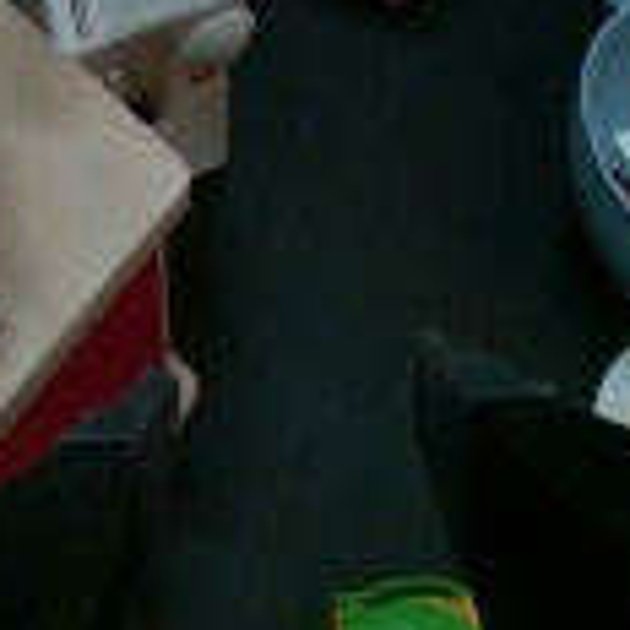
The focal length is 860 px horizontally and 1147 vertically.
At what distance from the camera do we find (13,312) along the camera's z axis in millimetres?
246

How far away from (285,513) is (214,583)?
3.6cm

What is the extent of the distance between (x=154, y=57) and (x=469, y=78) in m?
0.195

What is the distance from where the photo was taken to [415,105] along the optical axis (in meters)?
0.447

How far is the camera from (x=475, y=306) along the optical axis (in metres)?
0.403

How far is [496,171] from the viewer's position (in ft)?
1.428

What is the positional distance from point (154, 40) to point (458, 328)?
17.1 centimetres

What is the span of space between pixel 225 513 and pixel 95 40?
0.496ft

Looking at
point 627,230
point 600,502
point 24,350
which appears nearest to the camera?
point 600,502

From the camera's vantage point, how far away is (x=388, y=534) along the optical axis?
35.6cm

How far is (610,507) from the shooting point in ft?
0.237

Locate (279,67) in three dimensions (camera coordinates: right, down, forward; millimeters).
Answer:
(-19, -99, 450)

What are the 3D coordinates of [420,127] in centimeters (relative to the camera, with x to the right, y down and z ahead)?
(5.5, -7.3, 44.2)

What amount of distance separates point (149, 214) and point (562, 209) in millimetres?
240

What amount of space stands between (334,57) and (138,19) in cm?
16.3

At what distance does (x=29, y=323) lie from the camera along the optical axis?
24.5 cm

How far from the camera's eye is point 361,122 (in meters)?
0.440

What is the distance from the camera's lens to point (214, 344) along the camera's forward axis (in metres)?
0.383

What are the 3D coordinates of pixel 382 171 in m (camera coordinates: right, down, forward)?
(0.034, -0.055, 0.429)

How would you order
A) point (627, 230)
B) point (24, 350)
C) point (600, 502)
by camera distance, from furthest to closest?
point (627, 230) > point (24, 350) > point (600, 502)

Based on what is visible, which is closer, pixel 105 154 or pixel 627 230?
pixel 105 154

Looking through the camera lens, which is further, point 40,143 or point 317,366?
point 317,366

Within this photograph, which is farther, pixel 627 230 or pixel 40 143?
pixel 627 230
